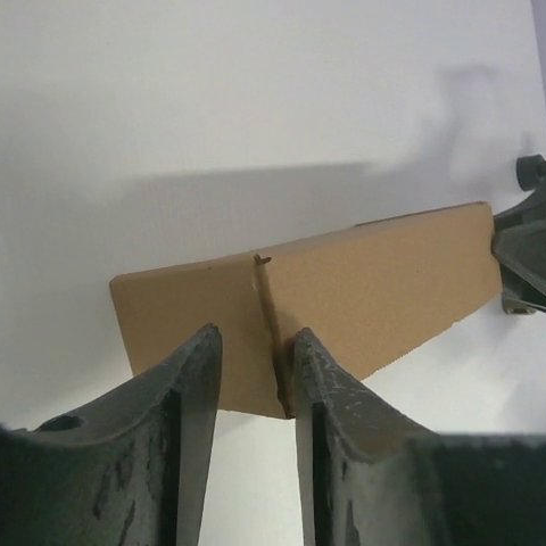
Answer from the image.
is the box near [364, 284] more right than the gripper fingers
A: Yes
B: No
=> A
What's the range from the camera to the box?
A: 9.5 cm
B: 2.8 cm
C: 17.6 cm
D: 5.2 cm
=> C
